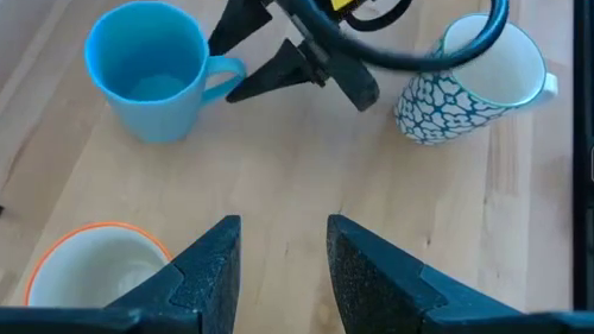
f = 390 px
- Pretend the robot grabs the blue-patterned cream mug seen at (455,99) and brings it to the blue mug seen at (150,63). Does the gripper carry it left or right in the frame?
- left
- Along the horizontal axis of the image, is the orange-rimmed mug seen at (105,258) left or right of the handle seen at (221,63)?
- left
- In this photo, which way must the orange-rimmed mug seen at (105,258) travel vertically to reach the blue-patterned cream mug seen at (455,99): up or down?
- up
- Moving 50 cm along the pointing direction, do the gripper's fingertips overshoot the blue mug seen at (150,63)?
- yes
